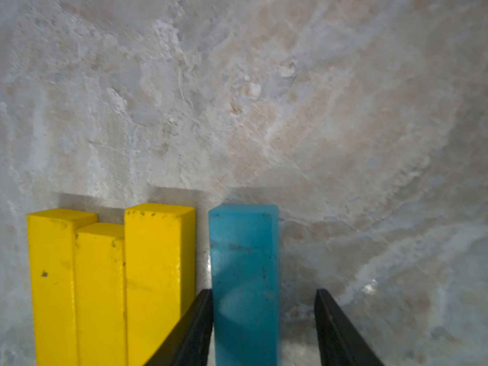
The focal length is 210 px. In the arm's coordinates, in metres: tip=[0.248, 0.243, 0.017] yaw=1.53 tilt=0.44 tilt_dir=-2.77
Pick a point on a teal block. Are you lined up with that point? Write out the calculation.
Teal block: pixel (243, 321)
Spot straight below the gripper: (268, 300)
Error right in the image ≈ -0.009 m
Error up in the image ≈ -0.003 m
Image right, in the arm's axes = (cos(yaw), sin(yaw)) = (cos(1.53), sin(1.53)) = (0.041, 0.999)
Image up, in the arm's axes = (-sin(yaw), cos(yaw)) = (-0.999, 0.041)
Move = error right × image right + error up × image up = -0.009 × (0.041, 0.999) + (-0.003) × (-0.999, 0.041) = (0.003, -0.009) m
New position = tip + move = (0.248, 0.243) + (0.003, -0.009) = (0.251, 0.234) m
Distance to move = √(0.003² + (-0.009)²) = 0.009 m
Lined up (within 0.02 m)? 0.009 < 0.02, so yes
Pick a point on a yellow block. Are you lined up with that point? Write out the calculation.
Yellow block: pixel (160, 226)
Spot straight below the gripper: (268, 300)
Error right in the image ≈ -0.048 m
Error up in the image ≈ 0.032 m
Image right, in the arm's axes = (cos(yaw), sin(yaw)) = (cos(1.53), sin(1.53)) = (0.041, 0.999)
Image up, in the arm's axes = (-sin(yaw), cos(yaw)) = (-0.999, 0.041)
Move = error right × image right + error up × image up = -0.048 × (0.041, 0.999) + 0.032 × (-0.999, 0.041) = (-0.034, -0.047) m
New position = tip + move = (0.248, 0.243) + (-0.034, -0.047) = (0.214, 0.196) m
Distance to move = √((-0.034)² + (-0.047)²) = 0.058 m
Lined up (within 0.02 m)? 0.058 ≥ 0.02, so no
